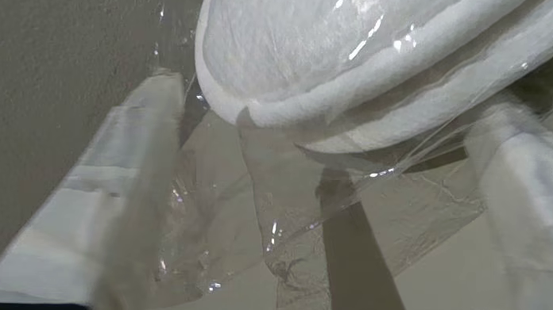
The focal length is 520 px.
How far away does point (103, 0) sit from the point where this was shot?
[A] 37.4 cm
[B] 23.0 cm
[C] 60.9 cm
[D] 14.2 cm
B
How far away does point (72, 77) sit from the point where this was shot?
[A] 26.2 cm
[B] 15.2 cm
A
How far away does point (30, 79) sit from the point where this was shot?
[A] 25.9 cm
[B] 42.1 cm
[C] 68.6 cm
A
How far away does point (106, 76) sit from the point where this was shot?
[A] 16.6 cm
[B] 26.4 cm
B
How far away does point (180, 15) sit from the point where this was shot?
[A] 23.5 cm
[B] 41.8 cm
A
